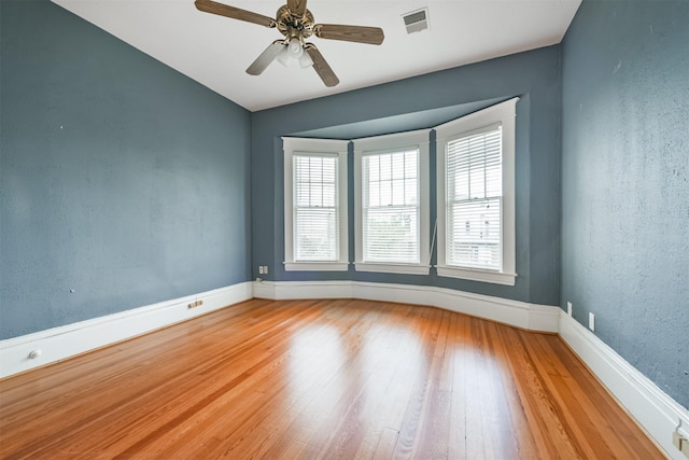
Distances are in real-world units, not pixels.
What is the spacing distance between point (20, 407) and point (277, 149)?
3.79 meters

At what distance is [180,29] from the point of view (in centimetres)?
278

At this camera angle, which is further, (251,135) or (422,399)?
(251,135)

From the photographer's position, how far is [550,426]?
1595 mm

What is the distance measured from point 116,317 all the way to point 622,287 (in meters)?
4.22

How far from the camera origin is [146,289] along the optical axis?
315 cm

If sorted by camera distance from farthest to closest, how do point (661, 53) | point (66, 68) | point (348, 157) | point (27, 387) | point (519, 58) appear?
1. point (348, 157)
2. point (519, 58)
3. point (66, 68)
4. point (27, 387)
5. point (661, 53)

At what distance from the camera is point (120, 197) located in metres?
2.92

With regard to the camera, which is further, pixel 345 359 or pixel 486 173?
pixel 486 173

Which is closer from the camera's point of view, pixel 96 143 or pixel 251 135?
pixel 96 143

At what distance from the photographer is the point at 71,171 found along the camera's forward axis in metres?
2.55

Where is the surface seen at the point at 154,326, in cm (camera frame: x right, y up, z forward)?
(-212, -108, 319)

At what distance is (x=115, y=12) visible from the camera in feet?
8.39

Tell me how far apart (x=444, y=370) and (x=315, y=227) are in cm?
286

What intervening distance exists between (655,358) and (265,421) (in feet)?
7.09

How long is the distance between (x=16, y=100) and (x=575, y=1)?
4.63 m

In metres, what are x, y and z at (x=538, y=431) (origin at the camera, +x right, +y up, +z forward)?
(1.06, -1.10, 1.55)

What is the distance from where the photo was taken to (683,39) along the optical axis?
1347 millimetres

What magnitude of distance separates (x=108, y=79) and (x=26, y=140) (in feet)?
3.20

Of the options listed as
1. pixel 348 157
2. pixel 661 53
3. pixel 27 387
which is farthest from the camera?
pixel 348 157

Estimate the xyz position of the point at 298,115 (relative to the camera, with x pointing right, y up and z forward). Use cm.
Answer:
(-70, 175, 437)

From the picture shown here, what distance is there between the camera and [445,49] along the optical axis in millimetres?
3082

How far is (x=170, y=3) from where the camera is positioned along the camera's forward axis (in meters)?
2.46
